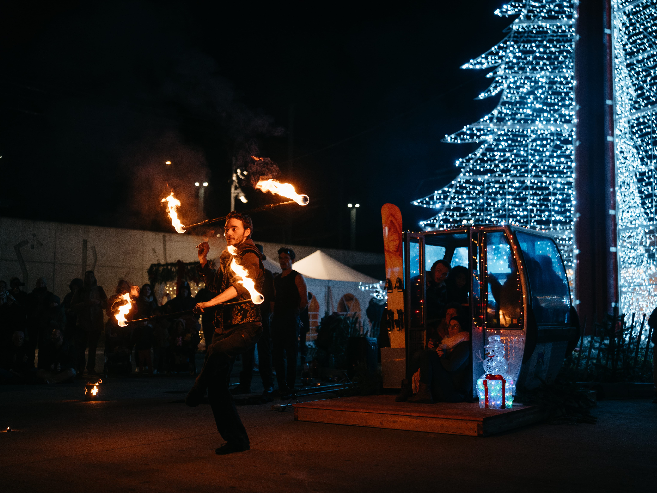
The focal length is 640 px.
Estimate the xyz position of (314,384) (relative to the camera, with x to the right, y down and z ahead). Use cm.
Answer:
(-21, 213, 993)

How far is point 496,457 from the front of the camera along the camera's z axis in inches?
192

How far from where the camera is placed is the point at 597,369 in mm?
9753

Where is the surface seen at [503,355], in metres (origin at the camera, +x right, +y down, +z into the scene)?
(1.90, 1.18, 6.94)

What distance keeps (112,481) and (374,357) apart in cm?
618

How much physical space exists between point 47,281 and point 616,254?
15553mm

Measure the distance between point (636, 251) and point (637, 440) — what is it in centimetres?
933

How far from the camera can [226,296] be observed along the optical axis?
4912mm

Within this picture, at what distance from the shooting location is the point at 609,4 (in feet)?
46.2

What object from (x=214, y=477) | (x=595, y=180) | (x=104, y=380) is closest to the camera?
(x=214, y=477)

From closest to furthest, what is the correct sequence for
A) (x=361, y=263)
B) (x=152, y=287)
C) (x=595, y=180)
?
(x=595, y=180) → (x=152, y=287) → (x=361, y=263)

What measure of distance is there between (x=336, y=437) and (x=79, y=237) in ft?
53.7

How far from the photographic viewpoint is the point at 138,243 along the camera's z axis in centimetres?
2123

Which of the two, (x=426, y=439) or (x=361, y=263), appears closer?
(x=426, y=439)

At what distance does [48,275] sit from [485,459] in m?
17.5

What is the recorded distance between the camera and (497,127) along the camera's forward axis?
14346mm

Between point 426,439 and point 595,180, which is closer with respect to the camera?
point 426,439

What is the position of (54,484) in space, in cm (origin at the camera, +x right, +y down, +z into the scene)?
(-172, 150, 408)

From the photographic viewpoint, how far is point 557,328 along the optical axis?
299 inches

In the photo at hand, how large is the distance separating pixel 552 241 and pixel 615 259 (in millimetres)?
6536

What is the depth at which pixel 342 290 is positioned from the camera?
19699mm

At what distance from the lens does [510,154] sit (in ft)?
47.6
